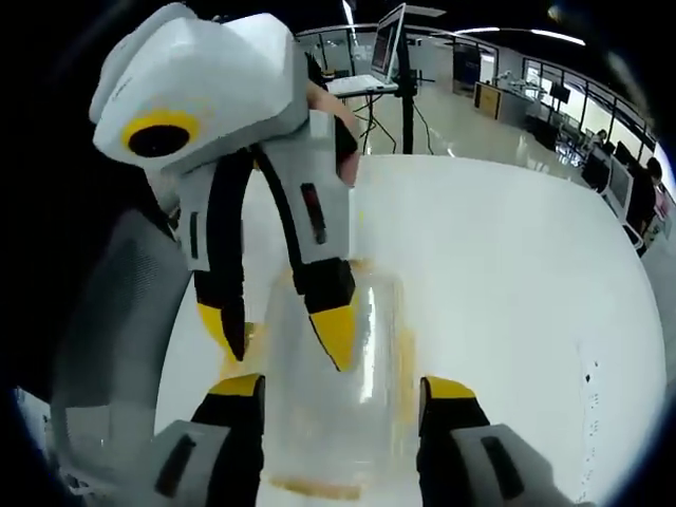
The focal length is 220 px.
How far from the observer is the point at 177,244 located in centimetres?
31.9

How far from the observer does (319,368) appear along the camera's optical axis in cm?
20.9

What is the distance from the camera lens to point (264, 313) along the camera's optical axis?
25.5 centimetres

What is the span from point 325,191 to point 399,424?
201 mm

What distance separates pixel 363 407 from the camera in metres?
0.180

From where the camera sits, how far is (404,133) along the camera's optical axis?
0.638 m

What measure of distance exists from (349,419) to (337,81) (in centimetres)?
85.7

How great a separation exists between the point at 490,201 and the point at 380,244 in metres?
0.241

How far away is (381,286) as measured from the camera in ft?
0.831

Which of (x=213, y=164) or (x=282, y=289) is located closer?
(x=213, y=164)

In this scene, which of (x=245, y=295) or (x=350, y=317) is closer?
(x=350, y=317)

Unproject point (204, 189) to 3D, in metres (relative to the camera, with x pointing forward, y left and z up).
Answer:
(0.095, 0.070, 0.042)

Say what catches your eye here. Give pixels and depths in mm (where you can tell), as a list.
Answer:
- chair (106, 349)
- container (338, 401): 187 mm
- stand (408, 100): 525 mm
- yellow latch (407, 359): 201 mm
- table (528, 275): 228 mm

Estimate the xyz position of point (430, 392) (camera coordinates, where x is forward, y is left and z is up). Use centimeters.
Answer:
(8.5, -4.2, -5.6)

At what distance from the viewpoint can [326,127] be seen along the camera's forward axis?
79 millimetres

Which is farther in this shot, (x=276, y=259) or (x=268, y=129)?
(x=276, y=259)

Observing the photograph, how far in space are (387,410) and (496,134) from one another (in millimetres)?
3874

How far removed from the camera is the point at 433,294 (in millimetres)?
239
